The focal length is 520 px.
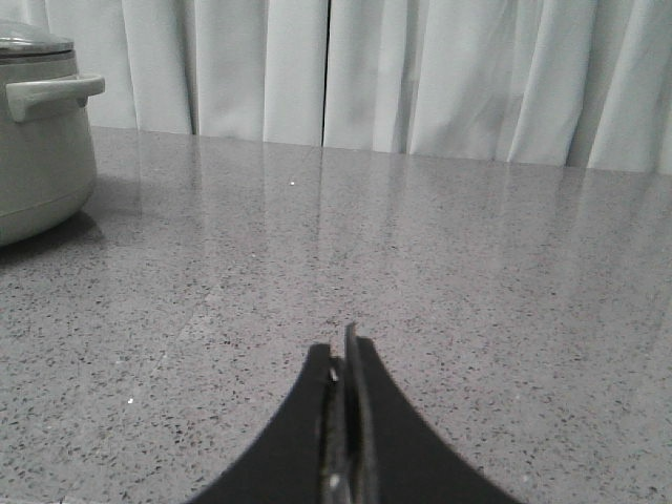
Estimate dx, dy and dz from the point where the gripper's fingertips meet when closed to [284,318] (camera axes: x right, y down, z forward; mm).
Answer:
(-33, 17, 203)

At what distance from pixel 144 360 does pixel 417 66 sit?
575mm

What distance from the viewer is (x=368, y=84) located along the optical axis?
0.733m

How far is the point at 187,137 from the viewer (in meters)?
0.775

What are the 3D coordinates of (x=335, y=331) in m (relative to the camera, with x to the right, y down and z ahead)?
(0.002, 0.055, 0.309)

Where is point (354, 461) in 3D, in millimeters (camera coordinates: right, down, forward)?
(4, 38, 89)

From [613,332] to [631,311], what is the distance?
3.9 centimetres

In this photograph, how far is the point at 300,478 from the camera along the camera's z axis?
0.066 metres

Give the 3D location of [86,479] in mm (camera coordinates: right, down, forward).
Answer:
(-96, 93, 203)

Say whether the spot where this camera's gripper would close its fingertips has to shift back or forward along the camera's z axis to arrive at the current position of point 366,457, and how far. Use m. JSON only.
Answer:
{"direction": "back", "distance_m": 0.045}

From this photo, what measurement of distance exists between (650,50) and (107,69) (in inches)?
29.21

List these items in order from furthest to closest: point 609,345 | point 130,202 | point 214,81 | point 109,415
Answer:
1. point 214,81
2. point 130,202
3. point 609,345
4. point 109,415

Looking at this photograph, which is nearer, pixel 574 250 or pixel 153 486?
pixel 153 486

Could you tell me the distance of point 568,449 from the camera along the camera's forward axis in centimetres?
23.2

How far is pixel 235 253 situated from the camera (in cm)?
40.3

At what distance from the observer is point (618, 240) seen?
1.580ft

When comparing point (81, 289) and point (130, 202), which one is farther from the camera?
point (130, 202)

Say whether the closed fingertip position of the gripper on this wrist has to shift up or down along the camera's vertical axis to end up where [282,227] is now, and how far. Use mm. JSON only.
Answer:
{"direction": "up", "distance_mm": 43}

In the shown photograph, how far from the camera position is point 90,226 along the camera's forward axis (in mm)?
436

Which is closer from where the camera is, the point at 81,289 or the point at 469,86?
the point at 81,289

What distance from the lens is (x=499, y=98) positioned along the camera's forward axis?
2.340ft

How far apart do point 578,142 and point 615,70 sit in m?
0.101

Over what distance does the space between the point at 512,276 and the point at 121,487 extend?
30.0cm

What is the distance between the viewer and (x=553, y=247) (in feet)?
1.494

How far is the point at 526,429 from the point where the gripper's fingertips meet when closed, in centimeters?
16.3

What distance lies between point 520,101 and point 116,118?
591 mm

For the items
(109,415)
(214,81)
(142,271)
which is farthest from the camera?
(214,81)
